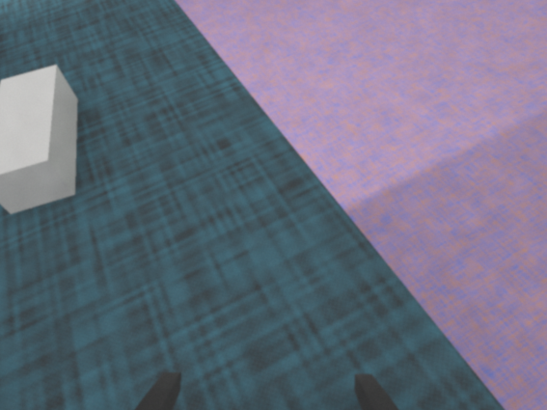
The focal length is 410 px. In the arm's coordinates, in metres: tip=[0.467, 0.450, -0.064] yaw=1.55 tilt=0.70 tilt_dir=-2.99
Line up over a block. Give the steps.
Block: at (31, 141)
Spot straight below the gripper: (272, 389)
Error right in the picture ~ -0.134 m
Error up in the picture ~ 0.125 m
Picture right, in the arm's axes = (cos(yaw), sin(yaw)) = (cos(1.55), sin(1.55)) = (0.021, 1.000)
Picture up, in the arm's axes = (-sin(yaw), cos(yaw)) = (-1.000, 0.021)
Move = error right * picture right + error up * picture up = -0.134 * (0.021, 1.000) + 0.125 * (-1.000, 0.021) = (-0.128, -0.131) m
Goal = tip + move = (0.467, 0.450) + (-0.128, -0.131) = (0.339, 0.319) m
Distance to move = sqrt((-0.128)**2 + (-0.131)**2) = 0.183 m
Lined up already (within 0.02 m)? 0.183 >= 0.02, so no
